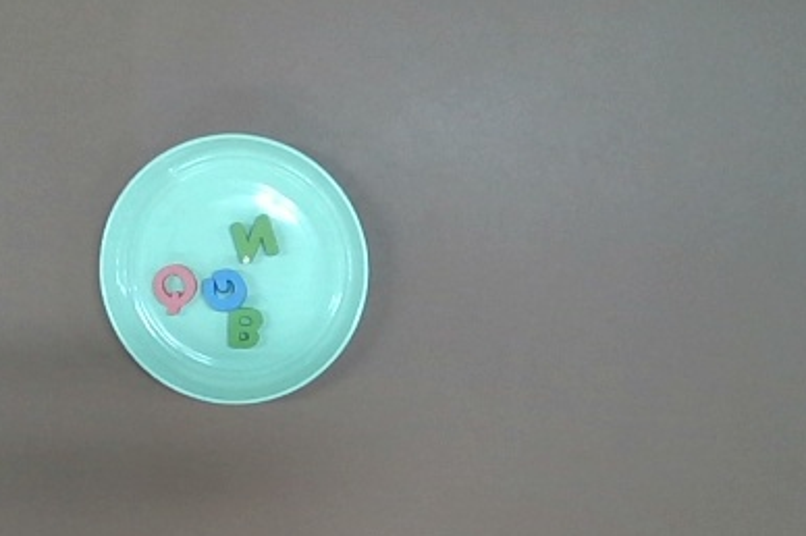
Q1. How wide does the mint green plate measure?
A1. 20 cm

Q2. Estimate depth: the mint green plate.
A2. 61 cm

